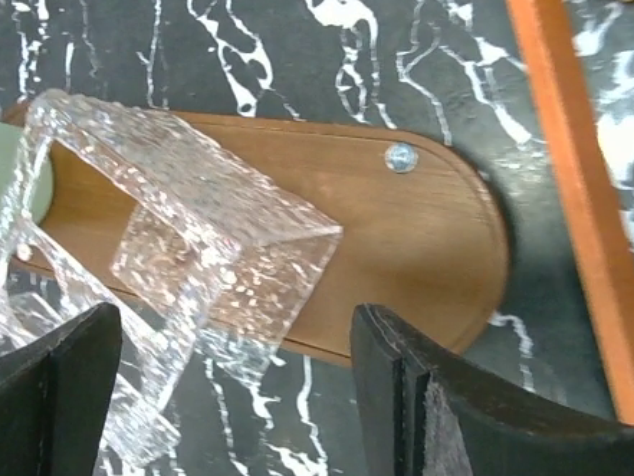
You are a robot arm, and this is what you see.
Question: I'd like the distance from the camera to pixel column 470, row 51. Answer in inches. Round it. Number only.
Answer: 9

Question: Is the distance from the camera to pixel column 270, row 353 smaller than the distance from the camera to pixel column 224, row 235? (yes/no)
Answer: no

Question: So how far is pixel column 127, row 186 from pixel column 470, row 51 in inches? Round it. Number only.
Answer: 6

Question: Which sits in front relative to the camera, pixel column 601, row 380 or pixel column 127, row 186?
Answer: pixel column 127, row 186

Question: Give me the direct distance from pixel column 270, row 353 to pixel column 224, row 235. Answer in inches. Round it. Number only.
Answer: 4

